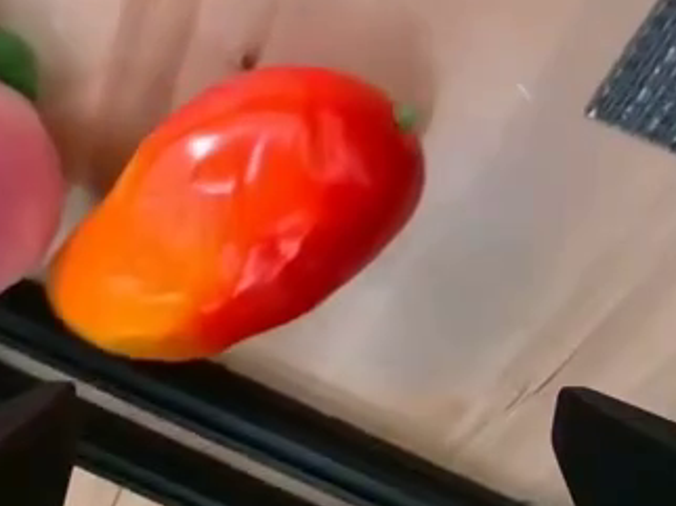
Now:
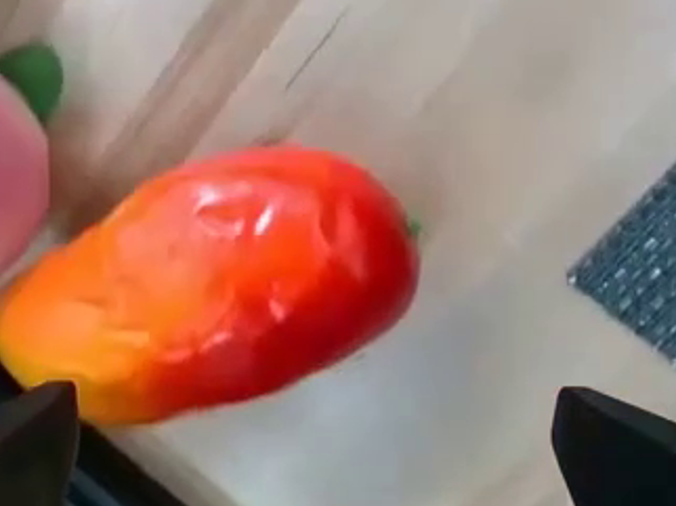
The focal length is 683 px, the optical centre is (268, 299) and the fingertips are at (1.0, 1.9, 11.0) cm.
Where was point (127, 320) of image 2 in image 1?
[160, 285]
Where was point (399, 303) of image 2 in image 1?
[412, 196]
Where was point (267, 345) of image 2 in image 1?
[292, 275]
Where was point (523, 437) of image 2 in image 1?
[577, 271]
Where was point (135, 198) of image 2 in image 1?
[136, 163]
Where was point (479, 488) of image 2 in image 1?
[544, 321]
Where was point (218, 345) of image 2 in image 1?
[246, 288]
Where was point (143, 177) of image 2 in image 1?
[140, 129]
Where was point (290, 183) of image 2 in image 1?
[272, 114]
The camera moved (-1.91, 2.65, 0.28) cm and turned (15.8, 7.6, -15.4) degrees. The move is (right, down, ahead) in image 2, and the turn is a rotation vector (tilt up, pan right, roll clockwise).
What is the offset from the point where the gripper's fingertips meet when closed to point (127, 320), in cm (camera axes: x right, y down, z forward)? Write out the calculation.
In image 1: (160, 285)
Lens distortion: small
With the camera's turn undone = (160, 285) rotated by (-15.8, -7.6, 15.4) degrees = (43, 434)
Shift in y = 434 − 320 = 114 px
Pixels from centre = 434 − 299 = 135 px
Depth = (focal length × move down − pixels from centre × move ahead) ÷ shift = (683 × 2.65 − 135 × 0.28) ÷ 114 = (1809.95 − 37.8) ÷ 114 = 1772.15 ÷ 114 = 15.5 cm
Right of the camera = (x − centre x) × depth ÷ focal length = (127 − 268) × 15.5 ÷ 683 = -3.2 cm
Down from the camera = (y − centre y) × depth ÷ focal length = (320 − 299) × 15.5 ÷ 683 = 0.5 cm
From the fingertips = (right, down, depth) − fingertips = (-3.2, 0.5, 15.5) − (1.0, 1.9, 11.0) = (-4.2, -1.4, 4.5) cm
Between the fingers? no
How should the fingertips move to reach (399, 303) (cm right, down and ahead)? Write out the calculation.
In image 1: (412, 196)
Lens distortion: small
With the camera's turn undone = (412, 196) rotated by (-15.8, -7.6, 15.4) degrees = (317, 413)
Shift in y = 413 − 303 = 110 px
Pixels from centre = 413 − 299 = 114 px
Depth = (focal length × move down − pixels from centre × move ahead) ÷ shift = (683 × 2.65 − 114 × 0.28) ÷ 110 = (1809.95 − 31.92) ÷ 110 = 1778.03 ÷ 110 = 16.2 cm
Right of the camera = (x − centre x) × depth ÷ focal length = (399 − 268) × 16.2 ÷ 683 = 3.1 cm
Down from the camera = (y − centre y) × depth ÷ focal length = (303 − 299) × 16.2 ÷ 683 = 0.1 cm
From the fingertips = (right, down, depth) − fingertips = (3.1, 0.1, 16.2) − (1.0, 1.9, 11.0) = (2.1, -1.8, 5.2) cm
Between the fingers? no
